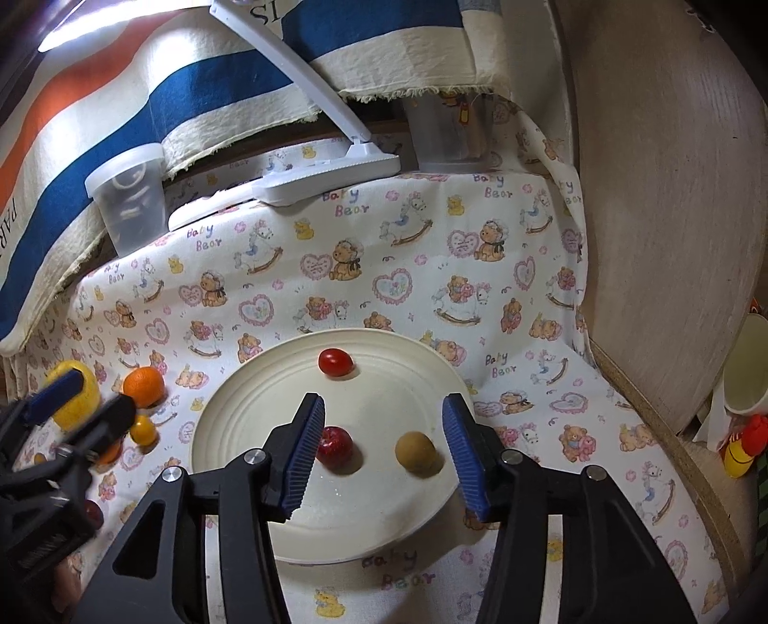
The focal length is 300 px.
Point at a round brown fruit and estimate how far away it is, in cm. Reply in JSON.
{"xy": [415, 454], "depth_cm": 15.4}
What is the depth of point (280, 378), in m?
0.246
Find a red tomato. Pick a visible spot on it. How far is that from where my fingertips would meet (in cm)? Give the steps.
Where the fingertips would meet: at (386, 405), depth ~ 12.9 cm
Red tomato: at (336, 362), depth ~ 23.6 cm
Ahead = object depth - fingertip depth = 23.6 - 12.9 = 10.7 cm
Right of the fingertips ~ -4.0 cm
Down from the fingertips ~ -0.5 cm
Distance = sqrt(ahead**2 + right**2 + down**2) = sqrt(10.7**2 + (-4.0)**2 + (-0.5)**2) = 11.4 cm
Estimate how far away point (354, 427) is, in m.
0.197
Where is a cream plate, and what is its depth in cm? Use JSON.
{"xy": [365, 532], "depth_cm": 12.6}
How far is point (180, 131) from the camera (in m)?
0.195
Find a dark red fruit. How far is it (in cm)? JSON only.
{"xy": [336, 446], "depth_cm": 16.3}
